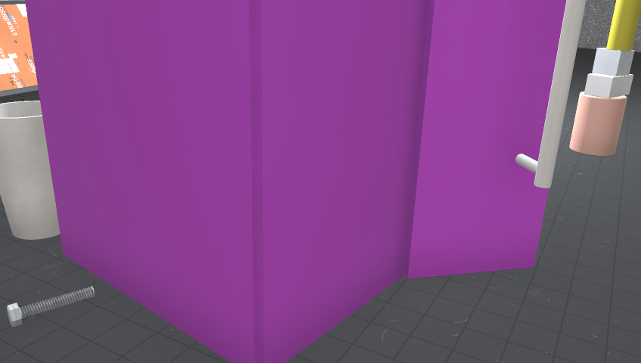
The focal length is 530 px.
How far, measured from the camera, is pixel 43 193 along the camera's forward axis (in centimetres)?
44.4

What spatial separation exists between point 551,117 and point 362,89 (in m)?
0.13

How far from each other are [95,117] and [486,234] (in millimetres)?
294

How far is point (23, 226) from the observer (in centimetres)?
45.1

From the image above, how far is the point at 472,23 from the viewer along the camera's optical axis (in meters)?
0.35

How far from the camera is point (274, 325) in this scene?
0.30m

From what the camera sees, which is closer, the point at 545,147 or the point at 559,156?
the point at 545,147

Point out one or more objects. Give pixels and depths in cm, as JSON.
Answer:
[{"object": "bolt", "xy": [45, 305], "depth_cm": 35.1}, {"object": "cylinder", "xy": [597, 125], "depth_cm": 73.7}, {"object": "block", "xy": [612, 62], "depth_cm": 72.1}]

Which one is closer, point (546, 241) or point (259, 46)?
point (259, 46)

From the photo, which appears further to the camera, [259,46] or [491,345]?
[491,345]

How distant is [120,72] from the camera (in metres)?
0.31

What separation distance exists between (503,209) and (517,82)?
9.7cm

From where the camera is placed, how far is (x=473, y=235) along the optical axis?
16.00 inches

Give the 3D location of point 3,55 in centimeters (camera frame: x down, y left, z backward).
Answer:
(-23.6, 59.4, -99.0)

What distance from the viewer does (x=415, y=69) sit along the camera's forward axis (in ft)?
1.16

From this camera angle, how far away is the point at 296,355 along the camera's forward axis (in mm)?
322

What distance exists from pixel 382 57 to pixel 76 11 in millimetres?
191

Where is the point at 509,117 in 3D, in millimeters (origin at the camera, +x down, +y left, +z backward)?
(-46, -135, -379)
